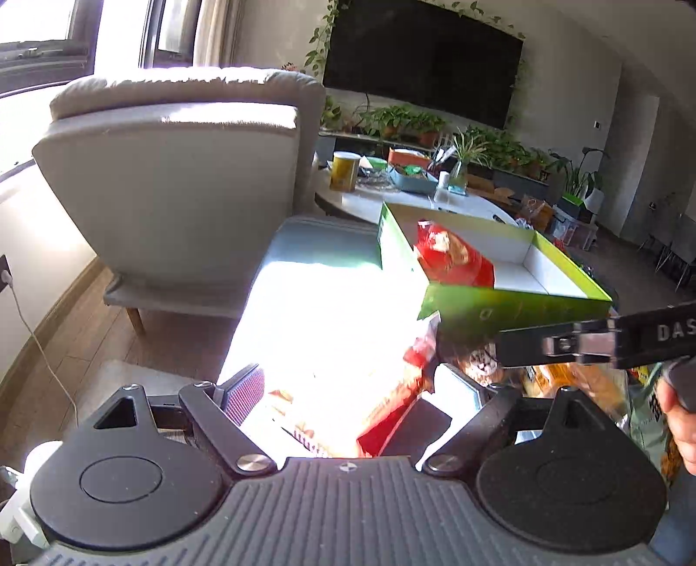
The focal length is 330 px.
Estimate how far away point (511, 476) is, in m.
0.052
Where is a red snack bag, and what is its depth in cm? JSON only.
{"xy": [452, 257], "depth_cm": 30.1}
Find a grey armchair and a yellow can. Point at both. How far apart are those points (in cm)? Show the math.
Grey armchair: at (174, 183), depth ≈ 48.1 cm
Yellow can: at (345, 171), depth ≈ 94.0 cm
Offset across the image ≈ 34.1 cm
Depth offset = 94.0 - 48.1 = 45.9 cm
Distance = √(offset across the image² + depth offset²) = √(34.1² + 45.9²) = 57.2 cm
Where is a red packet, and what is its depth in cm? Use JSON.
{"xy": [391, 414], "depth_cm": 20.5}
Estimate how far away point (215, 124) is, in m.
0.402
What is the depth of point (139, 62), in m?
1.106
